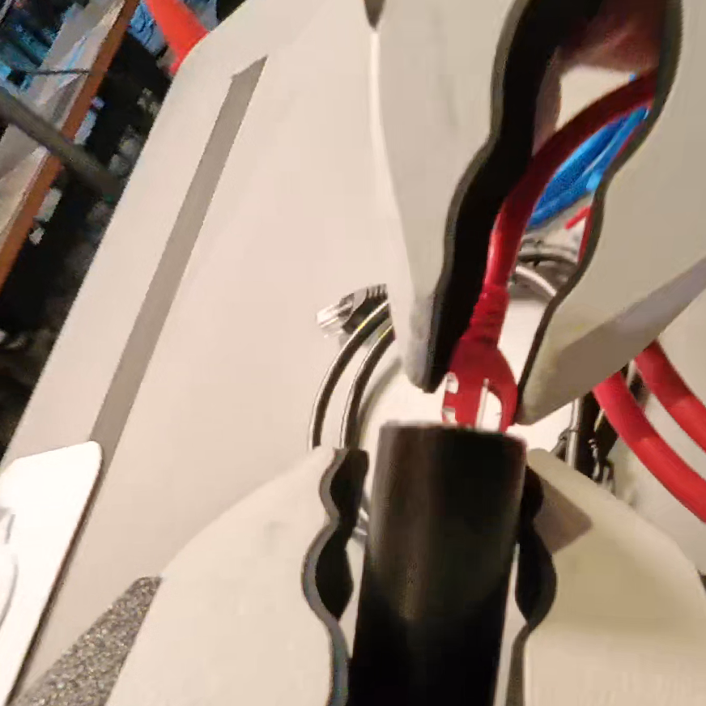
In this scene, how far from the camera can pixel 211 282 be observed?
44.3 centimetres

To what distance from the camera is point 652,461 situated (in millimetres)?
120

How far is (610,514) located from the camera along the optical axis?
9.8 centimetres

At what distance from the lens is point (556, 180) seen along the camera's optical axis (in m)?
0.247

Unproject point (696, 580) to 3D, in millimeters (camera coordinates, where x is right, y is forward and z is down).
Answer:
(48, 81, 32)

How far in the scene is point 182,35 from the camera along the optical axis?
14.873 feet

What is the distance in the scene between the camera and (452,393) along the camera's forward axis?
0.386 ft

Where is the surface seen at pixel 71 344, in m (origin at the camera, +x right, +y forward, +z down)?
(-0.220, 0.574, 0.005)

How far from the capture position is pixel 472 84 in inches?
4.28

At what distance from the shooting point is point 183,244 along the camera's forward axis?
51.2cm

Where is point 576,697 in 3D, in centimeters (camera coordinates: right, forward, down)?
(2.6, 6.5, 3.9)

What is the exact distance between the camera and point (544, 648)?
0.072 m
